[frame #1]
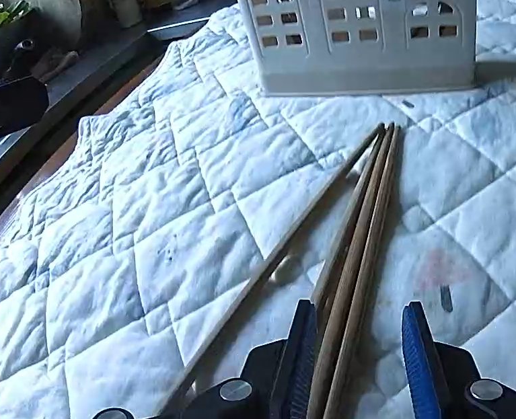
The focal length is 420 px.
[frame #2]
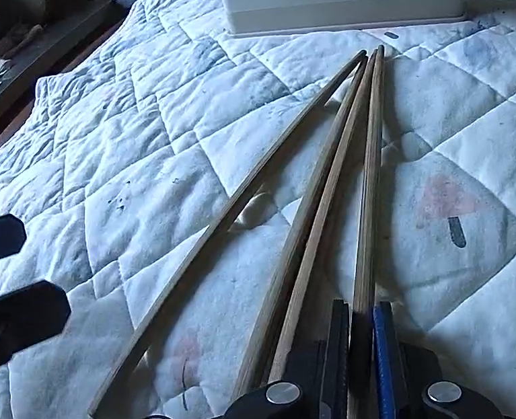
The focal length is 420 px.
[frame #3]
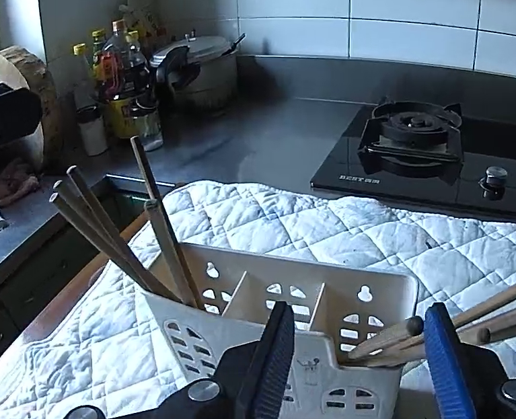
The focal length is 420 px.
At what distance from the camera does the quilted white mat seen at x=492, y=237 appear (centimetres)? 49.3 centimetres
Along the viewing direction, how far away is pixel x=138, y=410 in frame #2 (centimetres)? 13.3 centimetres
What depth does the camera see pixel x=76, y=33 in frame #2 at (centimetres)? 69.1 centimetres
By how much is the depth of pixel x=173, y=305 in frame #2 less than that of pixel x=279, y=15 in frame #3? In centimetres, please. 88.5 centimetres
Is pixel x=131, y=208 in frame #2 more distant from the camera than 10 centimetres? yes
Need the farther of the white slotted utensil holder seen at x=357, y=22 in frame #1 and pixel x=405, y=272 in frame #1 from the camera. the white slotted utensil holder seen at x=357, y=22 in frame #1
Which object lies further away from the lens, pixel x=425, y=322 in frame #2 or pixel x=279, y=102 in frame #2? pixel x=279, y=102 in frame #2
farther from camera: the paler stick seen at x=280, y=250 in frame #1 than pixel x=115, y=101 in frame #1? no
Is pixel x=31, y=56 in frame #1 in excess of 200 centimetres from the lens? no
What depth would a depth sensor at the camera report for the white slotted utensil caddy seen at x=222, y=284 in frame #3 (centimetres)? 33.5 centimetres
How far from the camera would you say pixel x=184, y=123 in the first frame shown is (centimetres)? 37.6 centimetres
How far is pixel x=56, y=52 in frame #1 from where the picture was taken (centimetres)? 86.5 centimetres
